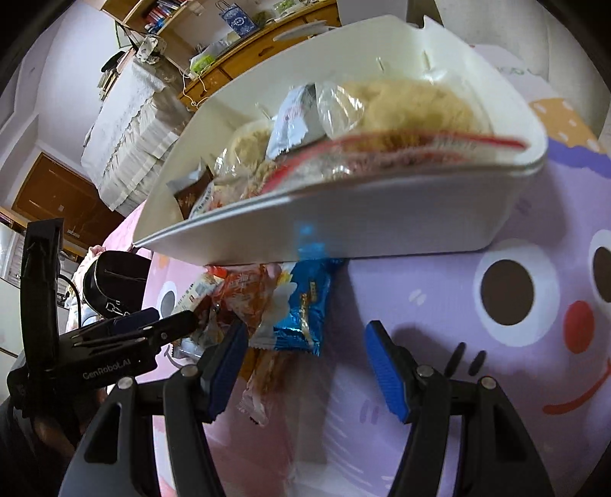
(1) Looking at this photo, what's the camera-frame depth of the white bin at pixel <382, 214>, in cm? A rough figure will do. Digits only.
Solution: 9
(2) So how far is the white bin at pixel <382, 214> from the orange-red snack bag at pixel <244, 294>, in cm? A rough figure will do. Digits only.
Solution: 11
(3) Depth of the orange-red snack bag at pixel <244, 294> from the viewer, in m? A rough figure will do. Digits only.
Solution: 0.16
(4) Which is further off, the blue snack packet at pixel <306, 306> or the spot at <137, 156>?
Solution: spot at <137, 156>
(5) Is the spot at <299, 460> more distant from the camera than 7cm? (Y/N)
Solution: Y
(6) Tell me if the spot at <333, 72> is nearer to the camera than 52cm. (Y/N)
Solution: Y
